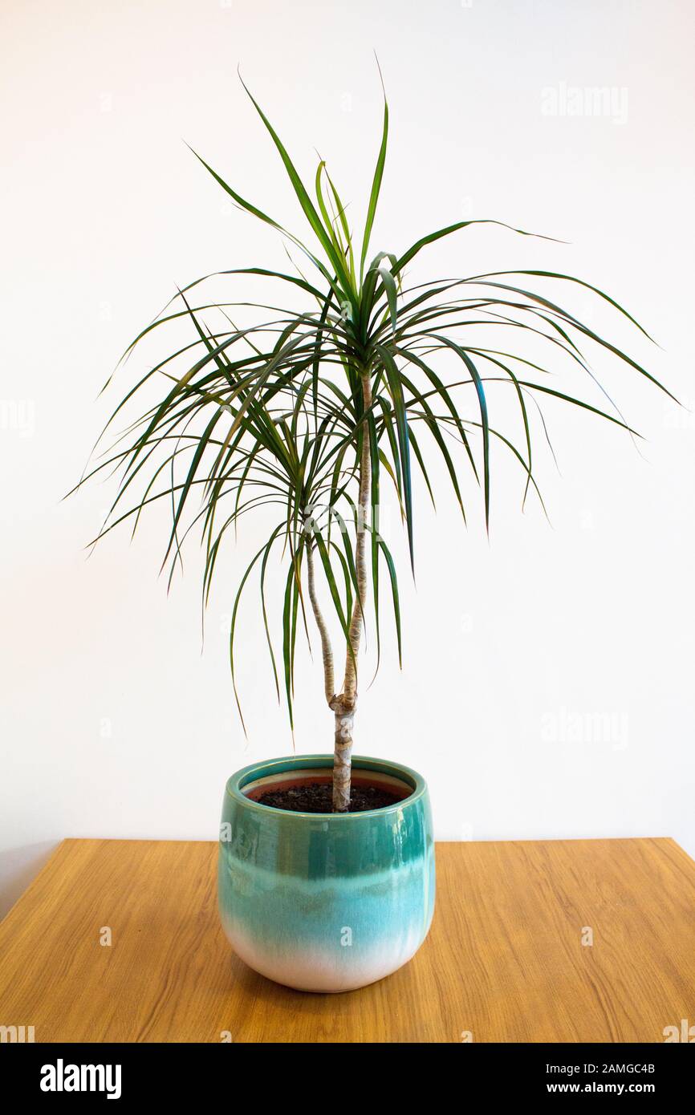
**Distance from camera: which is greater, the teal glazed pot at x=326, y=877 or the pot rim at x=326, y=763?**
The pot rim

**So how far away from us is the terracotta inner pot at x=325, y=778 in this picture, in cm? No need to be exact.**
99 cm

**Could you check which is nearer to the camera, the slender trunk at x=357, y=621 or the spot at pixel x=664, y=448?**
The slender trunk at x=357, y=621

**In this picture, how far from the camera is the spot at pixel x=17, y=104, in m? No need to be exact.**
1.13 m

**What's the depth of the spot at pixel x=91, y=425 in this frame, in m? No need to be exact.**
1.16 m

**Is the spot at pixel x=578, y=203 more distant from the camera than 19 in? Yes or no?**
Yes

